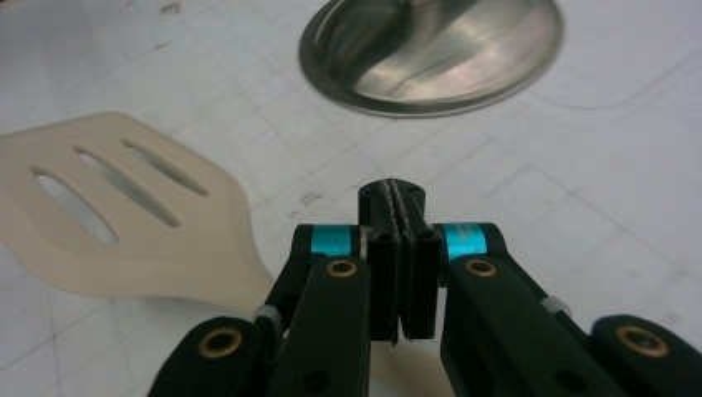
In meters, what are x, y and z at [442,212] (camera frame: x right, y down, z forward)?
(0.036, 0.006, 0.140)

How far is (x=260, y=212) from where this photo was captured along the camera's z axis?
0.509 feet

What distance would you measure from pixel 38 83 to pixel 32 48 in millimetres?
64

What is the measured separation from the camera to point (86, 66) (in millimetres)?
256

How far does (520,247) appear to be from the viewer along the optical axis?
0.416 ft

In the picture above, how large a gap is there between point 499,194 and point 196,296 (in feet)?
0.403

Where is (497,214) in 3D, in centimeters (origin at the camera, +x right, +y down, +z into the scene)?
(5.5, 0.6, 13.6)

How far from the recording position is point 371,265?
7.2 centimetres

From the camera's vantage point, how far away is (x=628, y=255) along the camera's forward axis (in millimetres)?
119

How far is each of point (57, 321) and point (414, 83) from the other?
187 mm

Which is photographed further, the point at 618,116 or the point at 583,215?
the point at 618,116

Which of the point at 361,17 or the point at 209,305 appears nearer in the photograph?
the point at 209,305

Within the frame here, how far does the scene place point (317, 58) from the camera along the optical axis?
20.9 cm

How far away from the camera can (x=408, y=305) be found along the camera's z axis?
0.244ft

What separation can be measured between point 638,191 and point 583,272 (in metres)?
0.042

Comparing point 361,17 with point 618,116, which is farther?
point 361,17

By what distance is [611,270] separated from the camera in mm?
117

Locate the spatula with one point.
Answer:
(125,215)
